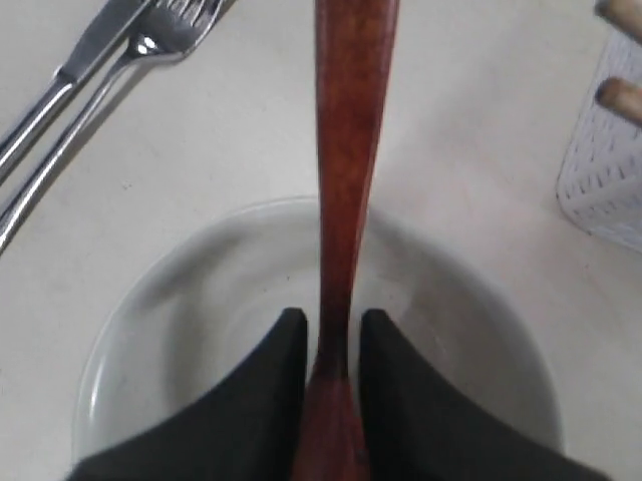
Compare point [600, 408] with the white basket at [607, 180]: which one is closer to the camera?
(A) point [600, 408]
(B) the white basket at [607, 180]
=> (B)
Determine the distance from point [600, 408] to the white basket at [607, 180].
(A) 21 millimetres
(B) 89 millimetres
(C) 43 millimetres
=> (B)
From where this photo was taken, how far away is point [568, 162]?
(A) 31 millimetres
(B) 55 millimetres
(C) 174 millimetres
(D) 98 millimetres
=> (C)
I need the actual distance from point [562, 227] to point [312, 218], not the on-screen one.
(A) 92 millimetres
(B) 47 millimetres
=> (A)
